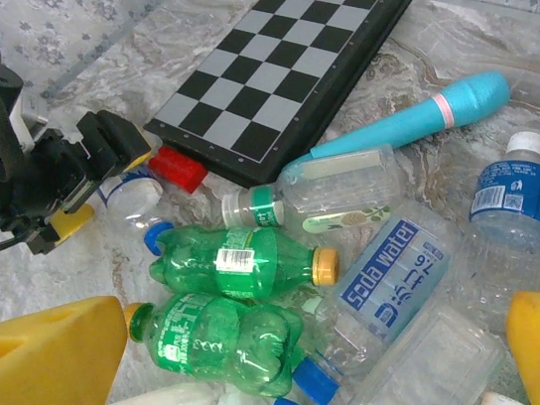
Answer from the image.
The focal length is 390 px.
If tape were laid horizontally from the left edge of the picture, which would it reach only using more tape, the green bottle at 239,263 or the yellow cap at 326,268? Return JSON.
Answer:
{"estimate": "the yellow cap"}
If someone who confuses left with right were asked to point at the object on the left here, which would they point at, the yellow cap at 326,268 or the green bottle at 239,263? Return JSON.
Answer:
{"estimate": "the yellow cap"}
